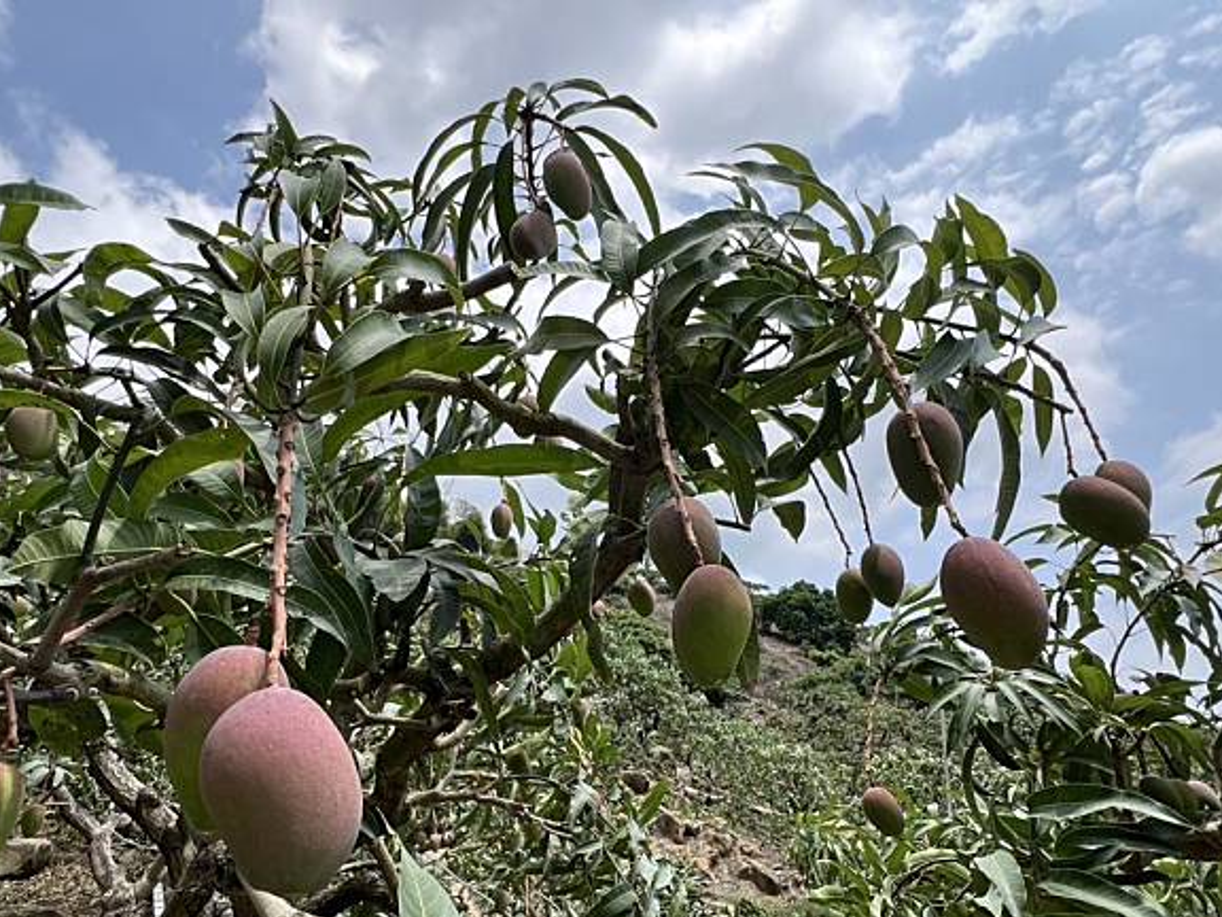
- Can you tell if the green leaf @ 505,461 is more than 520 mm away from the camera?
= Yes
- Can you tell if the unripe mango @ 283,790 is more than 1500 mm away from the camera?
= No
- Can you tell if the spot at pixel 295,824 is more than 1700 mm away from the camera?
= No
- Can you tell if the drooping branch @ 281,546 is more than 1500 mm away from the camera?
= No
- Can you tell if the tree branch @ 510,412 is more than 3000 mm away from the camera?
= No
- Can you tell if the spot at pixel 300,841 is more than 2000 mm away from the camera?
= No
